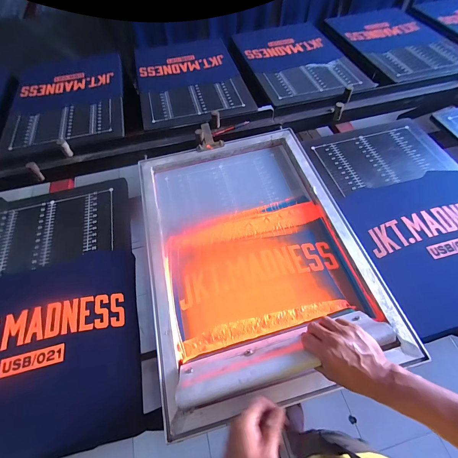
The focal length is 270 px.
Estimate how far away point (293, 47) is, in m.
1.16
